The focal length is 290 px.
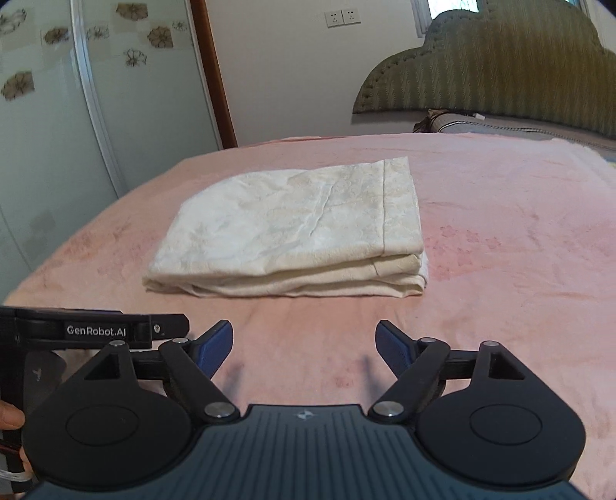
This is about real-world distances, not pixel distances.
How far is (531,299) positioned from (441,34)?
1445mm

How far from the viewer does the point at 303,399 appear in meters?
0.16

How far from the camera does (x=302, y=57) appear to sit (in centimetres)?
126.0

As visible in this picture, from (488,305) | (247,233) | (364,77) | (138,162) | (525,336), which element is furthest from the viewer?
(364,77)

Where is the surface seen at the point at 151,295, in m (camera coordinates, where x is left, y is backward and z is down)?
(0.165, -0.274, 0.037)

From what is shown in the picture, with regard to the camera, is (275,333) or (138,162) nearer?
(275,333)

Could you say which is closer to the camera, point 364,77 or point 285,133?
point 364,77

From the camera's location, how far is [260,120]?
1546 millimetres

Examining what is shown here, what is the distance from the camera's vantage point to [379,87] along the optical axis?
1215 millimetres

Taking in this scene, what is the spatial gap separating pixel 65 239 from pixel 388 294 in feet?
3.33

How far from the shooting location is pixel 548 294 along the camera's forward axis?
0.18 metres

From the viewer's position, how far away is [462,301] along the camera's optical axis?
20.0cm

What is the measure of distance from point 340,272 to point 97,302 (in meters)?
0.29

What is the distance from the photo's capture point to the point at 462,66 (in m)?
1.01

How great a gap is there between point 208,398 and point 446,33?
159.2 centimetres

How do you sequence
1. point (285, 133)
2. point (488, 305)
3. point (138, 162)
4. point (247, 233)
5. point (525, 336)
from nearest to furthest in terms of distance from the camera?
1. point (525, 336)
2. point (488, 305)
3. point (247, 233)
4. point (138, 162)
5. point (285, 133)

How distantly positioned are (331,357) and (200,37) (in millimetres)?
1866

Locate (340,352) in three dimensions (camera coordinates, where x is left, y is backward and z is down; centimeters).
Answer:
(-2.3, -18.8, 6.2)

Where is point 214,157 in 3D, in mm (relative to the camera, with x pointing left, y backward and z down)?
(258, -736, -290)

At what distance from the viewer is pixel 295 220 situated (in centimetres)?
29.6

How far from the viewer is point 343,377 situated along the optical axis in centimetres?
17.1

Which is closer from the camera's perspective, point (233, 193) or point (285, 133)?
point (233, 193)

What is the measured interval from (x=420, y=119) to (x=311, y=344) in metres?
1.45
